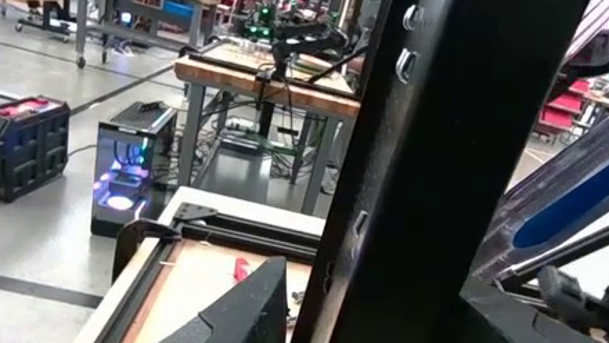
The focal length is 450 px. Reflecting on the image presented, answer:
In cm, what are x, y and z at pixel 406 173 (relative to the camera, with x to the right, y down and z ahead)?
(1.8, 0.0, 7.9)

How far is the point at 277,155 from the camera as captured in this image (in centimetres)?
295.6

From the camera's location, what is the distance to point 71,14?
4.541 meters

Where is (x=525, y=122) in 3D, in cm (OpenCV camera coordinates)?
(3.7, -0.8, 7.4)

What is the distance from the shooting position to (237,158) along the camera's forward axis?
2821 millimetres

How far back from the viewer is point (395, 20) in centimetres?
9.7

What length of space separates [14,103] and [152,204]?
2.511 ft

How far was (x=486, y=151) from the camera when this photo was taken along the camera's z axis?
77mm

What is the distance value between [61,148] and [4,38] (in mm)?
2753

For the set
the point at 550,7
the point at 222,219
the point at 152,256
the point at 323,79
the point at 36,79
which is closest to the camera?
the point at 550,7

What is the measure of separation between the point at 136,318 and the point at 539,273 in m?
0.432

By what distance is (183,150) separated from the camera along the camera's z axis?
1.850m

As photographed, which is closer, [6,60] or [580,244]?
[580,244]

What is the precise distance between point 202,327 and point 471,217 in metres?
0.050

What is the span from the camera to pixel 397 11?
0.315 ft

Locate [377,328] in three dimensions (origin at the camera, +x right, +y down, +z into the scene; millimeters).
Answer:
(15, 31, 87)

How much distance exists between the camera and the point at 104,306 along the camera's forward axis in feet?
1.600

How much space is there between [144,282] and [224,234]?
0.158m

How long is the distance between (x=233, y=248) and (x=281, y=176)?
6.866ft

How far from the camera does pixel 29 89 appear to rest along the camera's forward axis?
317.9cm

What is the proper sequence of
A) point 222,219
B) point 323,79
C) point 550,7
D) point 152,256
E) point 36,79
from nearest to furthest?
point 550,7, point 152,256, point 222,219, point 323,79, point 36,79

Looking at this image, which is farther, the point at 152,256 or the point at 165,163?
the point at 165,163
